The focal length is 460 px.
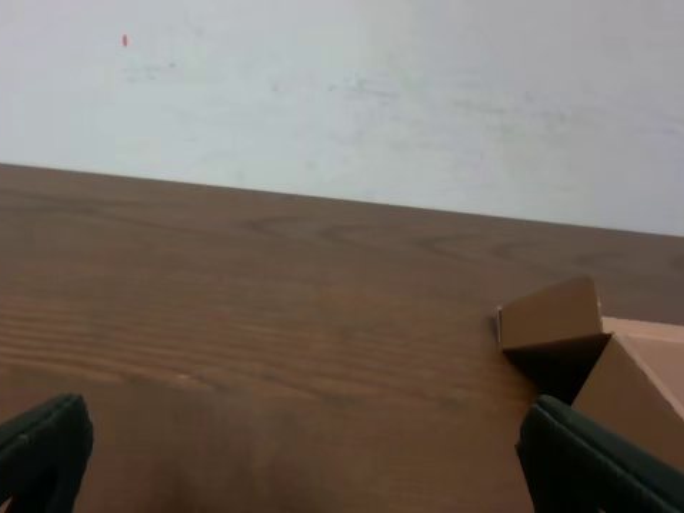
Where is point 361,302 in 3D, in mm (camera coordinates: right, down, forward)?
(17, 43, 431)

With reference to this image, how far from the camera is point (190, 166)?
0.579 meters

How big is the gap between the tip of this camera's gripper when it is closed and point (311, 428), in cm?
22.1

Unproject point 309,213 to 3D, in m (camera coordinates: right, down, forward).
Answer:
(-0.041, -0.054, 0.577)

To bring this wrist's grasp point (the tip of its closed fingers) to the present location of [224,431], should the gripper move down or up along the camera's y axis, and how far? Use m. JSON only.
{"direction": "down", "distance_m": 0.077}

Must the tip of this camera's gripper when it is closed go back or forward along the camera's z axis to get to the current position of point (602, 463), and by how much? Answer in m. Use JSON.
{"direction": "back", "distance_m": 0.021}

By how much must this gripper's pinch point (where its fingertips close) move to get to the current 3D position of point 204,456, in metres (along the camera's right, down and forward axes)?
(-0.072, 0.085, 0.173)

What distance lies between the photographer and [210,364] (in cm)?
33.3

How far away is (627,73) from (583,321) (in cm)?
40.0

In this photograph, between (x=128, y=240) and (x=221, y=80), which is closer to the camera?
(x=128, y=240)

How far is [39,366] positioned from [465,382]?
0.309 m

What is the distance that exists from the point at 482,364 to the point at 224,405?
20.9 centimetres

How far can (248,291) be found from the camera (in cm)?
41.7

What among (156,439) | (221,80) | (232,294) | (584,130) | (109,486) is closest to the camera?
(109,486)

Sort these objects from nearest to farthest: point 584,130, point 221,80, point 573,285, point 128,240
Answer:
point 573,285 → point 128,240 → point 221,80 → point 584,130

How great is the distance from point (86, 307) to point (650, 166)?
664mm

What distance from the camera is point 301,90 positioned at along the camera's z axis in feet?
1.771

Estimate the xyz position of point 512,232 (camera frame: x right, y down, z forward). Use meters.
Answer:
(0.219, -0.030, 0.621)

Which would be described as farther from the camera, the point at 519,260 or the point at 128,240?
the point at 519,260

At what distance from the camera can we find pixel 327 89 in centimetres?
54.1

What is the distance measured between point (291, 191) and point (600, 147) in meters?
0.387

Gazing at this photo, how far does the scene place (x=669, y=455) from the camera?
0.711ft

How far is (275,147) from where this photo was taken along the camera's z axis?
57.2 cm

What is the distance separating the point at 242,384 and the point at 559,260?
1.381 ft

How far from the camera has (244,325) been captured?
0.375m

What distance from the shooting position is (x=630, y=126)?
58.5 cm

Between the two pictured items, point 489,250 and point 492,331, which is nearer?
point 492,331
